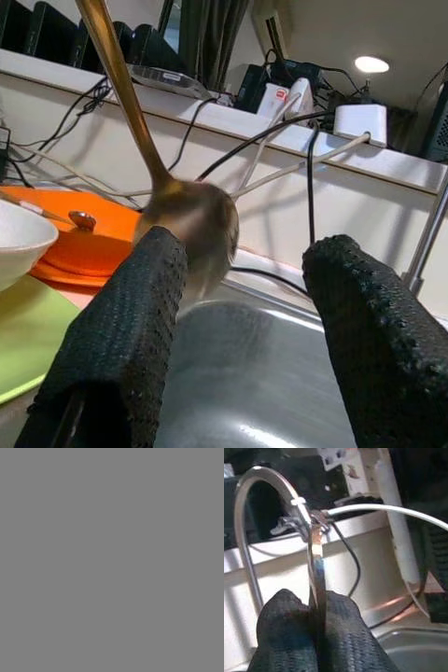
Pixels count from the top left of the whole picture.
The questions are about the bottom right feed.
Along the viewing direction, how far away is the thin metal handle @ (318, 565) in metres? 0.079
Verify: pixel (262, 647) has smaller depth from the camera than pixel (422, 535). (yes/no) Yes.
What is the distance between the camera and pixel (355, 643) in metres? 0.071
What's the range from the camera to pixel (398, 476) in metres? 0.723
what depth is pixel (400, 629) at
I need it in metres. 0.760
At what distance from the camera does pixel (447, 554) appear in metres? 0.694
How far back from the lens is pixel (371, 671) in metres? 0.065
